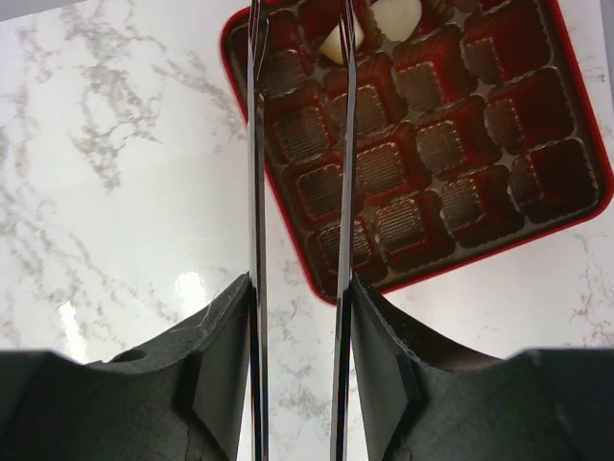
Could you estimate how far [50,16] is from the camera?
10.78 inches

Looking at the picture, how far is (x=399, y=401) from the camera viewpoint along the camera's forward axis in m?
0.069

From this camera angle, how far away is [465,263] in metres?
0.217

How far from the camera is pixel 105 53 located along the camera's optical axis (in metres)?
0.274

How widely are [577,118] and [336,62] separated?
143 mm

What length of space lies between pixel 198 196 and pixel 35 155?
130mm

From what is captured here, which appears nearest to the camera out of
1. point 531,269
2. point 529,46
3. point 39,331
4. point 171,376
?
point 171,376

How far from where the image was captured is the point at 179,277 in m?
0.286

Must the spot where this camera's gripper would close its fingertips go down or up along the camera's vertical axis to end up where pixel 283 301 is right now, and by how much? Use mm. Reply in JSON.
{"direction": "down", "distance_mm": 32}

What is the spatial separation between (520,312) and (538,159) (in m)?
0.111

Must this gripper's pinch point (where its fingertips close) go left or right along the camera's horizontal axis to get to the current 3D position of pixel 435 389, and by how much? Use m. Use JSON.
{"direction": "right", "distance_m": 0.019}

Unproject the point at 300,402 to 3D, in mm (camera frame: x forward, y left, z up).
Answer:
(291, 4, -133)

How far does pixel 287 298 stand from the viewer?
0.930 feet

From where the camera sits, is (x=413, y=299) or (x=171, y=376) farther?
(x=413, y=299)

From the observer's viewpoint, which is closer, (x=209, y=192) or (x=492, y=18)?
(x=492, y=18)

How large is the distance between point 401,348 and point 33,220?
31.5 centimetres

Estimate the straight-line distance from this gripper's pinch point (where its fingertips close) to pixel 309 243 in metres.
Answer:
0.079

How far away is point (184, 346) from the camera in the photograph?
0.080 m

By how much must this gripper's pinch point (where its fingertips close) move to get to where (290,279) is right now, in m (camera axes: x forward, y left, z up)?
(0.133, 0.009, -0.016)

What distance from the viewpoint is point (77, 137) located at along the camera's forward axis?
281 millimetres

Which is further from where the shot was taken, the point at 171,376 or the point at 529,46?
the point at 529,46

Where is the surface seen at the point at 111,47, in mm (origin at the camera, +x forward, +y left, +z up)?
(273, 143, 135)

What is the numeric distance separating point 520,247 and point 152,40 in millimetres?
308

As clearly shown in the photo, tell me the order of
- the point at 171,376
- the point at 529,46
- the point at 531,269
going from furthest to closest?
the point at 531,269 > the point at 529,46 > the point at 171,376

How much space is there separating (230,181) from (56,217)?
0.460 ft

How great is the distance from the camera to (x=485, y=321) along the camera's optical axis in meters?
0.277

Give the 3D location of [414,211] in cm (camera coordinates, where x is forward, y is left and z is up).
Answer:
(26.6, -7.8, 1.4)
